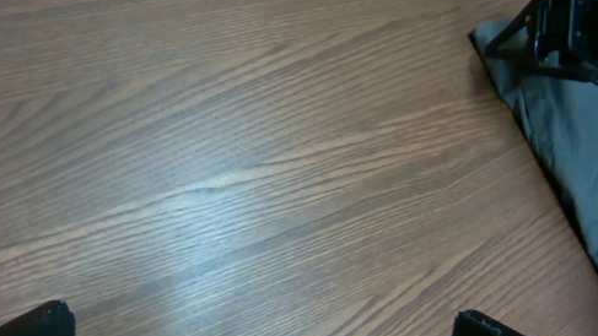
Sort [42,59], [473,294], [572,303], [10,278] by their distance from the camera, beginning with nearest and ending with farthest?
[10,278] < [42,59] < [473,294] < [572,303]

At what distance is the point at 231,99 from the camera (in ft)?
1.336

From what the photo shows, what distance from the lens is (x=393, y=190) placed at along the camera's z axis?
0.439m

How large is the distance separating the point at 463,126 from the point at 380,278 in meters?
0.218

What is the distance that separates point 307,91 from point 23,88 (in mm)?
276

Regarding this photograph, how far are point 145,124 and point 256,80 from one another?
124mm

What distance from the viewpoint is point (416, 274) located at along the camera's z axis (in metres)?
0.419

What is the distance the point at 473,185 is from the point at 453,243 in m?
0.076

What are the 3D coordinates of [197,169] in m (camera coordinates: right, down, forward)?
(-0.097, 0.002, 0.374)

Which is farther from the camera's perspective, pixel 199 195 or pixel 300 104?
pixel 300 104

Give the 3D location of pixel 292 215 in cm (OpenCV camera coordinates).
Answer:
(-0.7, 4.7, 39.3)

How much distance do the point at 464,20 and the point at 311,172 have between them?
0.318 meters

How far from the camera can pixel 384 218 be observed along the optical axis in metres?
0.425

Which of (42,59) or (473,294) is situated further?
(473,294)

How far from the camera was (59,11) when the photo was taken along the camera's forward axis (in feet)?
1.229

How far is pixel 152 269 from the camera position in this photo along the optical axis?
0.335 m

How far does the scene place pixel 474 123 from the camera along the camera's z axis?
1.653 feet

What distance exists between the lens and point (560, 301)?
0.469m

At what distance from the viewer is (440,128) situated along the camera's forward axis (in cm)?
48.5

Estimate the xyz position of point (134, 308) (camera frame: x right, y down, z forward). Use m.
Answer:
(-0.139, 0.119, 0.321)

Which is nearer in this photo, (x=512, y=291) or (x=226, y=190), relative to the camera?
(x=226, y=190)

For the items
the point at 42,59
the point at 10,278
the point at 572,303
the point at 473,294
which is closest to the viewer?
the point at 10,278

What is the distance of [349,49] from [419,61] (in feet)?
0.306
